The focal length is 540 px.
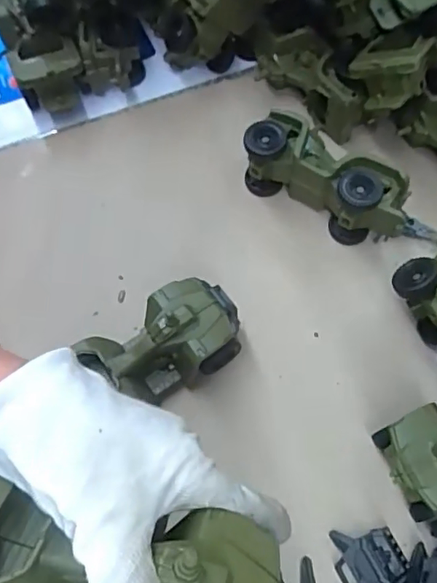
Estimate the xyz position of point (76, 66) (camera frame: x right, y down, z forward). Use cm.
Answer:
(-16.1, -25.5, 62.3)

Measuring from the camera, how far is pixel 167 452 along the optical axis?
26.4 centimetres

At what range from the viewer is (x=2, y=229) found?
622mm

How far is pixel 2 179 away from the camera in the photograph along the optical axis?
0.648m

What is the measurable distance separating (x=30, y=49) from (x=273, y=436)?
1.686 ft

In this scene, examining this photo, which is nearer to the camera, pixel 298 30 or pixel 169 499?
pixel 169 499

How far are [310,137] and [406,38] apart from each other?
0.444 feet

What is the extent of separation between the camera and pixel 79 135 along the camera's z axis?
0.674 m

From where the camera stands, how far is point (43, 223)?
629 mm

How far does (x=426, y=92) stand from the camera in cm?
58.3

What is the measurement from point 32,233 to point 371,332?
38.8cm

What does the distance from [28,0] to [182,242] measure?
1.039 ft

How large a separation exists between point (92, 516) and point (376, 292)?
39.3 centimetres

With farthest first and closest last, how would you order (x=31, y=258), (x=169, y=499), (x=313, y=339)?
(x=31, y=258) > (x=313, y=339) > (x=169, y=499)

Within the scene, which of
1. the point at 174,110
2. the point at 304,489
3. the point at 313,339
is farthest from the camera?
the point at 174,110

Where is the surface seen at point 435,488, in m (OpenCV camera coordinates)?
(0.171, 0.156, 0.418)

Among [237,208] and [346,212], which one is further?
[237,208]

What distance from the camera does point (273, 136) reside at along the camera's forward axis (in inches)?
22.01

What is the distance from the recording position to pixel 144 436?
0.264 meters

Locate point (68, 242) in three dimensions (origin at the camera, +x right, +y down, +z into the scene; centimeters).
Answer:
(-16.9, -5.6, 62.1)

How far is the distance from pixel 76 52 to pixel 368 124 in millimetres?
349

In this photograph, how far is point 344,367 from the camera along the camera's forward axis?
0.532m

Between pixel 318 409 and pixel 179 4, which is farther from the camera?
pixel 179 4
